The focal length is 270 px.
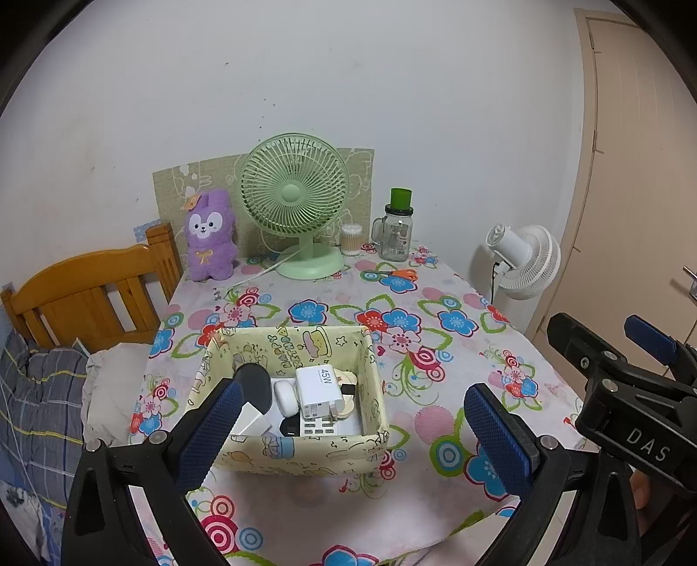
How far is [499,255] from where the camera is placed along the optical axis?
0.80m

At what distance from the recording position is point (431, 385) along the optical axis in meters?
0.37

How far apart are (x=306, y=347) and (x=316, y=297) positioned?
231mm

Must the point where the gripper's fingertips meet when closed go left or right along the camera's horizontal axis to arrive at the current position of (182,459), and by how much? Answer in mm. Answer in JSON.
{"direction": "left", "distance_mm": 51}

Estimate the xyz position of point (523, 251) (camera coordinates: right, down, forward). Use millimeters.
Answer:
(583, -178, 758)

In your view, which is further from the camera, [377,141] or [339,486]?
[377,141]

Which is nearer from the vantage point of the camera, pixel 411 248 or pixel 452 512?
pixel 452 512

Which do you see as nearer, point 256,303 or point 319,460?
point 319,460

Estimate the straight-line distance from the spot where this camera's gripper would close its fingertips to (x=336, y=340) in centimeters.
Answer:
20.0

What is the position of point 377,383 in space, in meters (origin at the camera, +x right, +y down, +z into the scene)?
(0.026, 0.078, 0.257)

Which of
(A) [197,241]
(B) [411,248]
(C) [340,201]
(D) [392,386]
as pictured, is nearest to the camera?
(D) [392,386]

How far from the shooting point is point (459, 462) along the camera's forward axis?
26.8 centimetres

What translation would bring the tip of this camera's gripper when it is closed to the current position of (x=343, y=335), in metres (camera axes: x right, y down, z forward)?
(-0.010, 0.004, 0.197)

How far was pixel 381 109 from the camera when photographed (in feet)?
1.88

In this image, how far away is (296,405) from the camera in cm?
29.5

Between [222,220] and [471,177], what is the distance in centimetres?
77.2

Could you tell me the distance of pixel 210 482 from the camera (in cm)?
23.1

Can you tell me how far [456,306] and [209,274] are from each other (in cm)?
57.8

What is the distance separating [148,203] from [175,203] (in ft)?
0.28

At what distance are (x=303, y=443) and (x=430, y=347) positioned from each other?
0.972 feet

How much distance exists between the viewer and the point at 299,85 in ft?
1.59

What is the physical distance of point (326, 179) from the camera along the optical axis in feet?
1.49

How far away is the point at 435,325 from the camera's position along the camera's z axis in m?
0.48

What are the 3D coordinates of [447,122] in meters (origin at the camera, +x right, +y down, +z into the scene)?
(0.289, -0.548, 0.633)

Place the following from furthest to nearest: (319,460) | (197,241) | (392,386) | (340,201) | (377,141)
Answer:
(377,141) > (197,241) > (340,201) > (392,386) > (319,460)

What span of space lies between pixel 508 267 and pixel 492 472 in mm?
762

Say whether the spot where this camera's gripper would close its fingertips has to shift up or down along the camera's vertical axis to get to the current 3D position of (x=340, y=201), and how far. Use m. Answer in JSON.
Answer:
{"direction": "up", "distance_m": 0.237}
